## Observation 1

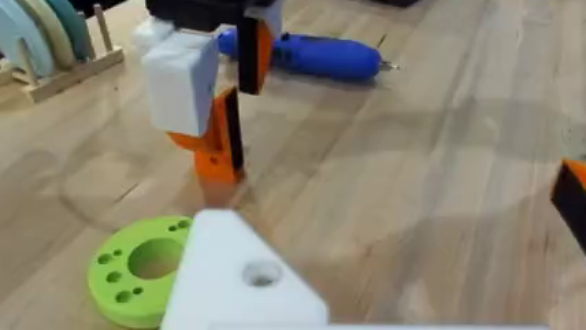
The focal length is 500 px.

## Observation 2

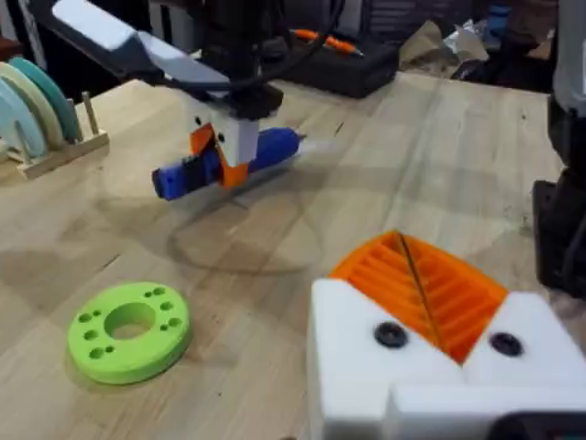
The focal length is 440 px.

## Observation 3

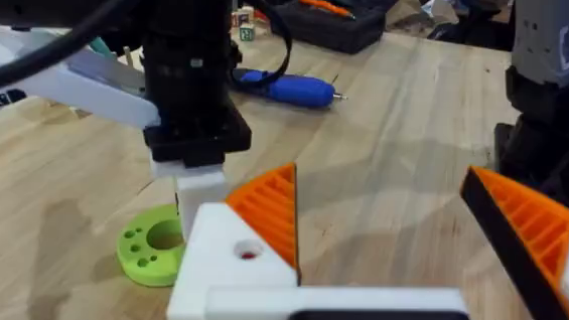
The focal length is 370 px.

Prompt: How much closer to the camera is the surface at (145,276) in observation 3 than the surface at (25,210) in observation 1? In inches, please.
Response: 4.5

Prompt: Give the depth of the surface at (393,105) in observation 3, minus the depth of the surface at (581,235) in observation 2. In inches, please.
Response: 8.1

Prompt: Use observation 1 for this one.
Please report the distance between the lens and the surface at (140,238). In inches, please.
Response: 14.5

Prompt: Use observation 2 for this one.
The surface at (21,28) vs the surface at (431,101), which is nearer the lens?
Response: surface at (431,101)

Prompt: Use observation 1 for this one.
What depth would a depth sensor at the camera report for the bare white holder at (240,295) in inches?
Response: 5.0

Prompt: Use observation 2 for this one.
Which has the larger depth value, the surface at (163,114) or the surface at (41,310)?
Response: surface at (163,114)

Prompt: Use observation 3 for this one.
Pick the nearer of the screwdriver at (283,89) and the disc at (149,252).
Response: disc

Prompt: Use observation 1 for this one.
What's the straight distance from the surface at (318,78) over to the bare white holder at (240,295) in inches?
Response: 19.3

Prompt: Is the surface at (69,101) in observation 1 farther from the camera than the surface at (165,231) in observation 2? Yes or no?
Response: yes

